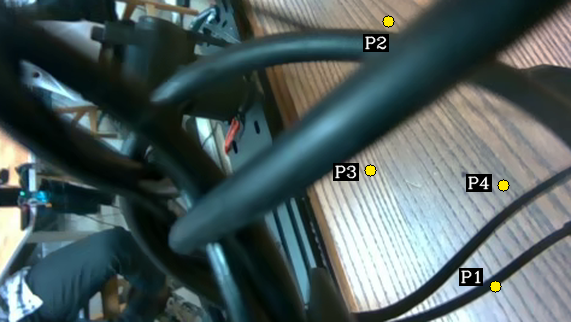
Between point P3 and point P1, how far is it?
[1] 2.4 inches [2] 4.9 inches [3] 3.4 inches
[2] 4.9 inches
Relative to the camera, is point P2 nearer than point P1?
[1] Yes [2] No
[2] No
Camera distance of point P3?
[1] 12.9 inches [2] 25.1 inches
[1] 12.9 inches
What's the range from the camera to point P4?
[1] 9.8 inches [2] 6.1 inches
[1] 9.8 inches
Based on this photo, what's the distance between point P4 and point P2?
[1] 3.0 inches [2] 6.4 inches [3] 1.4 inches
[2] 6.4 inches
